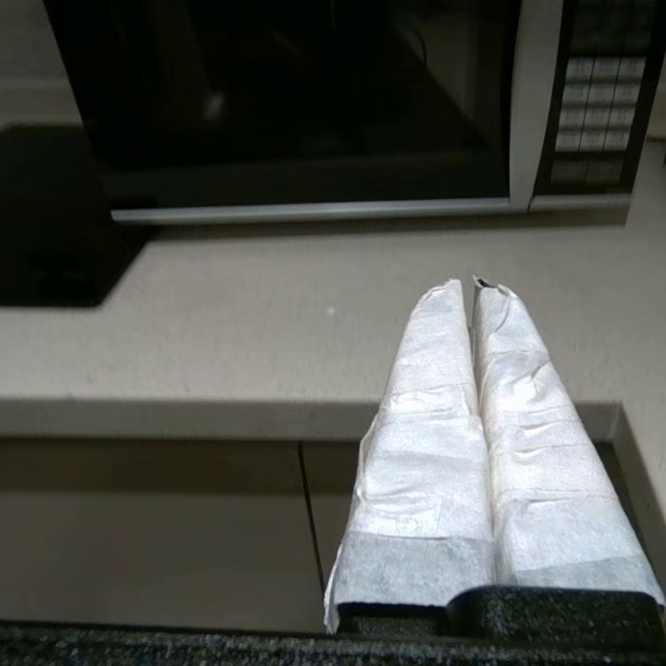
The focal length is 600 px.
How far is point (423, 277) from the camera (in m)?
0.53
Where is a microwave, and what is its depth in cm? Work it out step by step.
Position in the image: (277, 109)
Endpoints: (80, 112), (649, 112)
Size in pixels = 649 − 80 = 569 px
Real size ≈ 48.6 cm
Depth = focal length × real size ÷ size in pixels = 600 × 48.6 ÷ 569 = 51.2 cm
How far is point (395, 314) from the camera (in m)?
0.48
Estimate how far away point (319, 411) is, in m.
0.41
